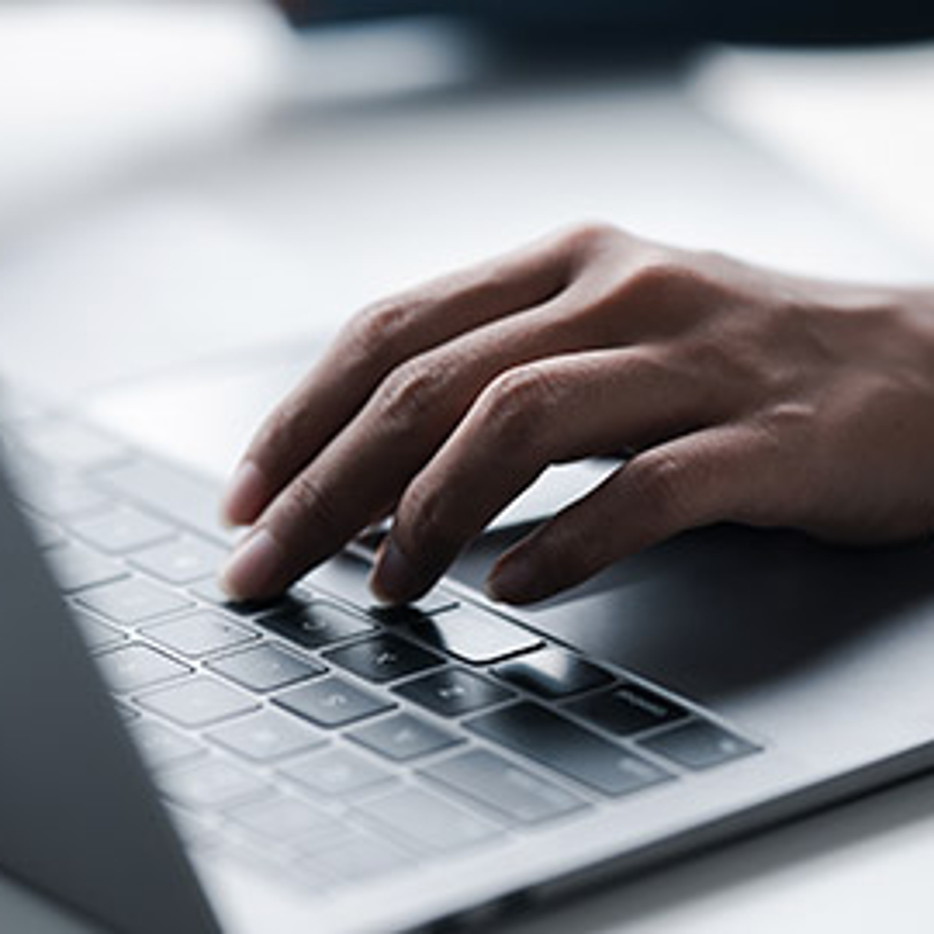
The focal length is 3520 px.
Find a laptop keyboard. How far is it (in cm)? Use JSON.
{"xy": [330, 690], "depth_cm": 74.3}
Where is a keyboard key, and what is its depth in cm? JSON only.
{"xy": [569, 748], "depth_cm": 71.8}
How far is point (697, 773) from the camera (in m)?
0.712
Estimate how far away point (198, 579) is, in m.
0.807
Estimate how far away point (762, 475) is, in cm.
79.9
